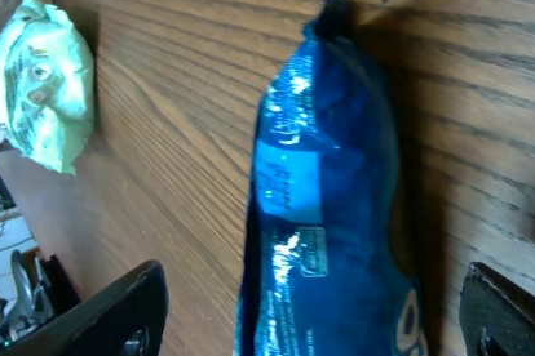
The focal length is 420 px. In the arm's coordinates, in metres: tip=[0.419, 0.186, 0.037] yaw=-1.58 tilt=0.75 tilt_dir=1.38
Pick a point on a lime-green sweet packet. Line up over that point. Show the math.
Lime-green sweet packet: pixel (40, 81)
Where the gripper would land: (329, 271)
Gap right in the image ≈ -0.260 m
Gap up in the image ≈ 0.011 m
Image right, in the arm's axes = (cos(yaw), sin(yaw)) = (cos(-1.58), sin(-1.58)) = (-0.009, -1.000)
Image up, in the arm's axes = (-sin(yaw), cos(yaw)) = (1.000, -0.009)
Move = gap right × image right + gap up × image up = -0.260 × (-0.009, -1.000) + 0.011 × (1.000, -0.009) = (0.013, 0.260) m
New position = tip + move = (0.419, 0.186) + (0.013, 0.260) = (0.432, 0.446) m
Length of the move = √(0.013² + 0.260²) = 0.260 m
Already lined up (within 0.02 m)? 0.260 ≥ 0.02, so no
